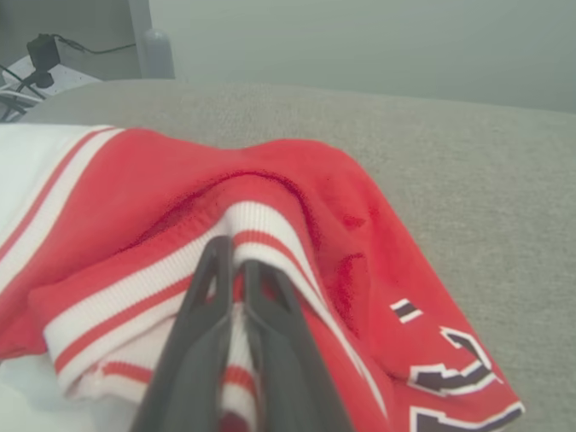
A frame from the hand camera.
Camera distance of the surface at (266,99), in mm?
305mm.
Which has more distance from the camera: the surface at (340,32) or the surface at (449,105)?
The surface at (340,32).
If I drew a straight line from the surface at (449,105) to the surface at (449,14), how long would it be, in mm?
255mm.
Distance of the surface at (449,14) from the lens, in mm?
495mm.
The surface at (547,378) — depth, in mm?
179mm.
Tell me if the surface at (518,297) is beyond 150mm from the camera.
Yes.
Give me the depth of the surface at (193,8). Use mm.
492mm.
